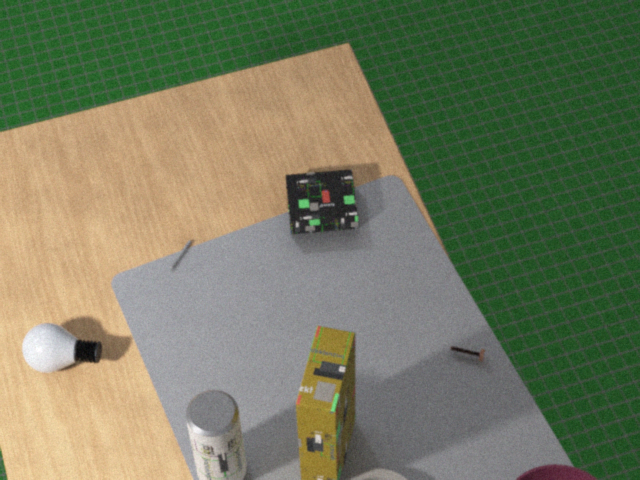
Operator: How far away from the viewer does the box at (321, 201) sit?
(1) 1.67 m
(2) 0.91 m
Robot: (1)
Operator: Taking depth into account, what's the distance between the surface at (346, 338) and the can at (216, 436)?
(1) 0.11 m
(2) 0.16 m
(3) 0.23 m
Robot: (2)
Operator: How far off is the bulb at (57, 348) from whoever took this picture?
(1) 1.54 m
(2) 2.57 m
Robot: (1)
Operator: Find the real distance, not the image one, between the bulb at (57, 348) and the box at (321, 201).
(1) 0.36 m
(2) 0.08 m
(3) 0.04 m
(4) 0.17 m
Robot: (1)
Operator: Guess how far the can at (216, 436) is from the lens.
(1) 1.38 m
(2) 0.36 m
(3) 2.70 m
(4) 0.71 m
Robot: (1)
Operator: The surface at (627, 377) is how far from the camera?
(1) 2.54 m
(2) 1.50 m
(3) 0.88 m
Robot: (1)
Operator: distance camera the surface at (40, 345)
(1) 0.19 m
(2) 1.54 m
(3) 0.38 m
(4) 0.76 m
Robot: (2)
